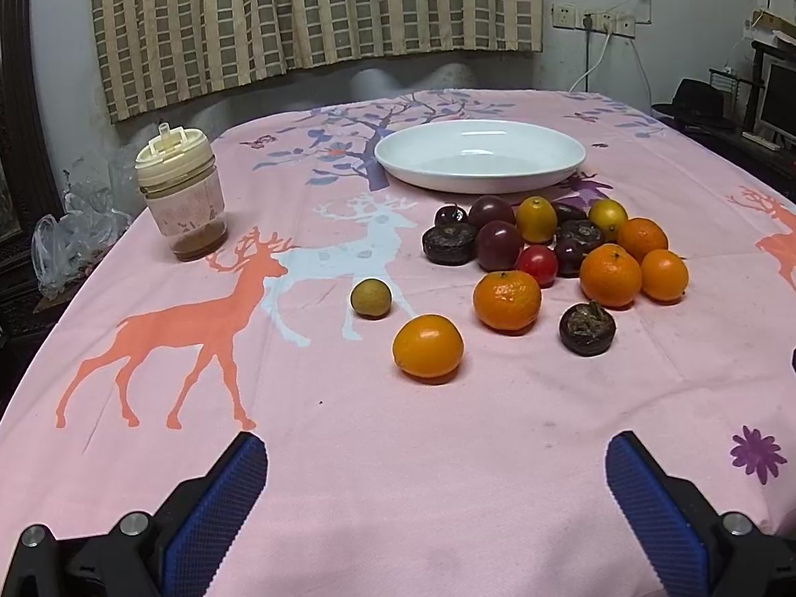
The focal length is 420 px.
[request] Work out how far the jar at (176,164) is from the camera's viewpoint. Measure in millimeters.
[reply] Roughly 305 millimeters
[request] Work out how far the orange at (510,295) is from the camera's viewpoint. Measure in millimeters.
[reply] Roughly 252 millimeters
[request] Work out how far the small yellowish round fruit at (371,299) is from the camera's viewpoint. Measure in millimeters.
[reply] Roughly 275 millimeters
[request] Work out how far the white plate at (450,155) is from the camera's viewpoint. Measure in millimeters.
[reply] Roughly 521 millimeters
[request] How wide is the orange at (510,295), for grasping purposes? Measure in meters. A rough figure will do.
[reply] Roughly 0.04 meters
